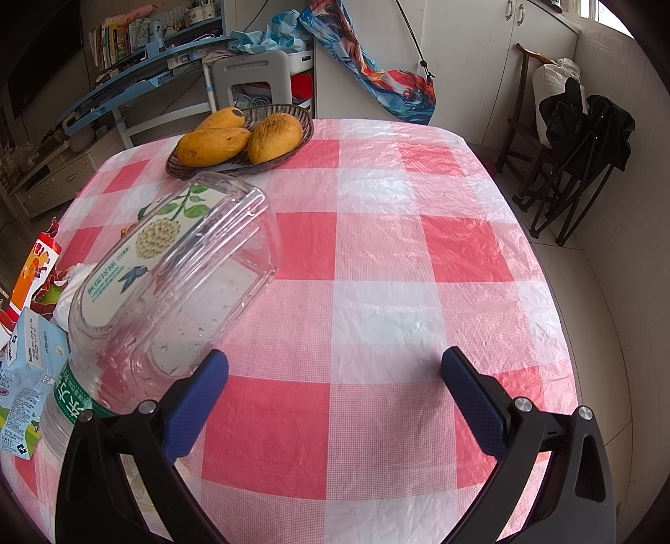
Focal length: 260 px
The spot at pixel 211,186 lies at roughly 10 centimetres from the camera.
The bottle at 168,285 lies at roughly 7 centimetres from the camera.
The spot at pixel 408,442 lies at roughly 9 centimetres from the camera.
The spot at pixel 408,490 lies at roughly 8 centimetres from the camera.
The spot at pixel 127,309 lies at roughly 7 centimetres from the camera.
